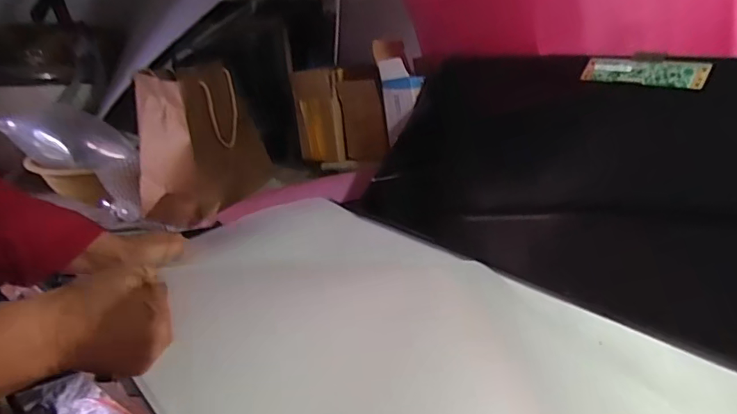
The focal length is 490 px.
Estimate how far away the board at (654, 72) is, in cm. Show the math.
Edge pixels: (584, 69), (708, 76)
Real size ≈ 16.9 cm
Apparent size = √((708 - 584)² + (76 - 69)²) = 124 px
Distance = focal length · real size / apparent size = 490 · 16.9 / 124 = 66.8 cm
